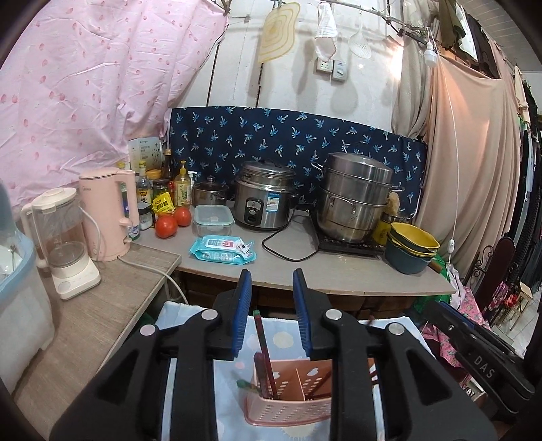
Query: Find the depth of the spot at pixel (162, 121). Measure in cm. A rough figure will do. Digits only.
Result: 89
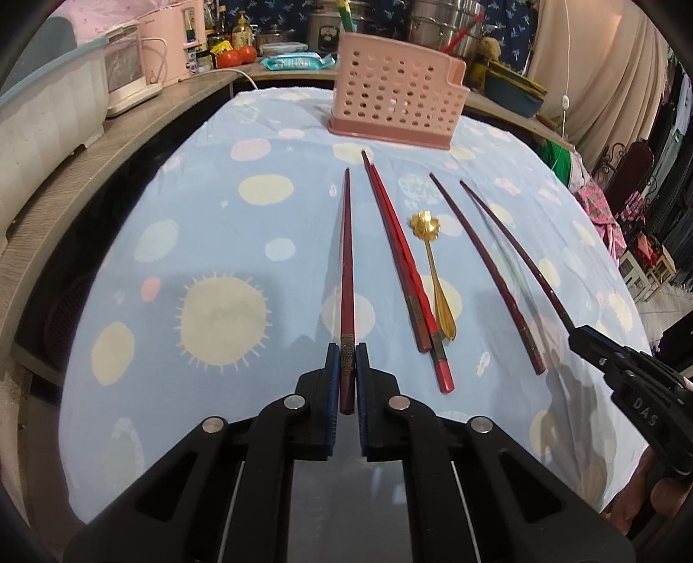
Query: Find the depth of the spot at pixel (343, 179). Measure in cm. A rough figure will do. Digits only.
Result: 25
